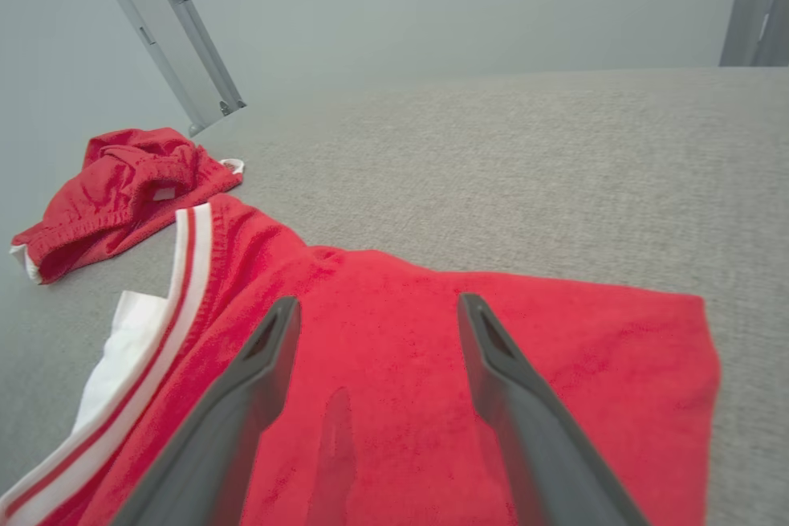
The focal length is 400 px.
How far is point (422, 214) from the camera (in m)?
0.23
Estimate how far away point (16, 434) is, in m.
0.24
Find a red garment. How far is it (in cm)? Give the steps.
Location: (152, 174)
Edges: (12, 251), (193, 144)
Size in pixels = sqrt((193 - 12)**2 + (251 - 144)**2) = 210 px
Physical size ~ 17.6 cm
Depth = focal length * physical size / size in pixels = 400 * 17.6 / 210 = 33.5 cm
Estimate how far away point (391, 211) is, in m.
0.24
